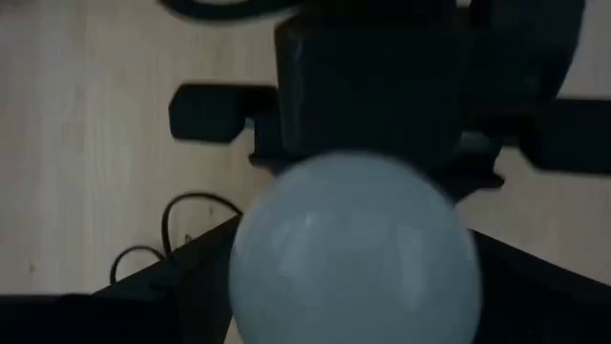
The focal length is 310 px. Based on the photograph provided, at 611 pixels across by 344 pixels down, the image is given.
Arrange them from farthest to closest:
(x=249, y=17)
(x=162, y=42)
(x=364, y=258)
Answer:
(x=162, y=42) > (x=249, y=17) > (x=364, y=258)

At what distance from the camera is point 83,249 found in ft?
0.816

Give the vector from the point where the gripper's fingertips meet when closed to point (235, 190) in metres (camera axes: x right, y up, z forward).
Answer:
(-0.063, 0.008, 0.114)

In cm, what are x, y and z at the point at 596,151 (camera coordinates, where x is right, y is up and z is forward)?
(9.6, 0.8, 10.2)

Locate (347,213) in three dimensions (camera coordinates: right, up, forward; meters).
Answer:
(0.008, -0.008, 0.066)

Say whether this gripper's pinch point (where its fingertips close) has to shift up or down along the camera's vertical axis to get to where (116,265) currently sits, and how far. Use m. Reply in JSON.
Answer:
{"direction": "down", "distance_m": 0.053}

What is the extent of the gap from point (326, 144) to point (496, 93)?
1.78 inches

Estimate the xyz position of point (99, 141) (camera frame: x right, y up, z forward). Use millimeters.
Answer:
(-166, 26, 244)

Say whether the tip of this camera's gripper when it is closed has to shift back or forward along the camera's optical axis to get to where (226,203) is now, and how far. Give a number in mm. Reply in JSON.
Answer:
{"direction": "forward", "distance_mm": 116}

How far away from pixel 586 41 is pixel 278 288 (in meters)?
0.230

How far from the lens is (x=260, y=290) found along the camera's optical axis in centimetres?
6.9

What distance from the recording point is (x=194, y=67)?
0.229 m

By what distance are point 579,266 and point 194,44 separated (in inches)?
11.44

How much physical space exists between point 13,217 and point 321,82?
321 millimetres

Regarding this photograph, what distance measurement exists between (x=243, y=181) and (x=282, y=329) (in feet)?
0.534

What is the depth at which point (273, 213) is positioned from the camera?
0.071 meters

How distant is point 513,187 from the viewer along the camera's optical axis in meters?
0.187

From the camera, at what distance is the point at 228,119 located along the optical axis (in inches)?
5.28

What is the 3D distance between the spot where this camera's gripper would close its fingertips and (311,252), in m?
0.044

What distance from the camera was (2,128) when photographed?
10.28 inches

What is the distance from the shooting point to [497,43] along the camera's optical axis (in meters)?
0.073

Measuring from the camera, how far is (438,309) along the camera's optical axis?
6.6 cm

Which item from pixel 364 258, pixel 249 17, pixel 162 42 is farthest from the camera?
pixel 162 42

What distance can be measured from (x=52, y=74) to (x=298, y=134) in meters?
0.277

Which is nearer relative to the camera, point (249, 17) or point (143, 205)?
point (249, 17)

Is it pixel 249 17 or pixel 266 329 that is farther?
pixel 249 17

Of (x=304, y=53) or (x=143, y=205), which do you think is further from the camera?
(x=143, y=205)
